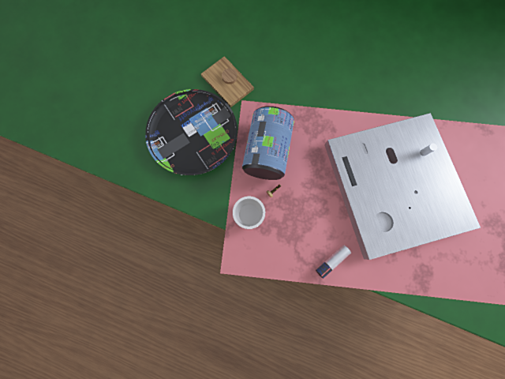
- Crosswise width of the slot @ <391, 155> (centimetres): 1.5 cm
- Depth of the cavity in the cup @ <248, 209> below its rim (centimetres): 2.9 cm
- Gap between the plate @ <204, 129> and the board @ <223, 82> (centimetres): 0.6 cm
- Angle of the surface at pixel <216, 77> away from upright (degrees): 90°
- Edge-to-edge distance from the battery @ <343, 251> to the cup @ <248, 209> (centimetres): 12.1 cm
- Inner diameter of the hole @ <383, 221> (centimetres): 3.4 cm
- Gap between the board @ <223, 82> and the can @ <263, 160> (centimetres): 5.7 cm
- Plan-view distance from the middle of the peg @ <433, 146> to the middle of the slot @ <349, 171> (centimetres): 13.9 cm
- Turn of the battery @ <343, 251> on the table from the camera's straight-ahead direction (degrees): 50°
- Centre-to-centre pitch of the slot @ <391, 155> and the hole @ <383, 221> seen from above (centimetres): 12.0 cm
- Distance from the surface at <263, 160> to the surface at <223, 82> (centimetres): 20.5 cm
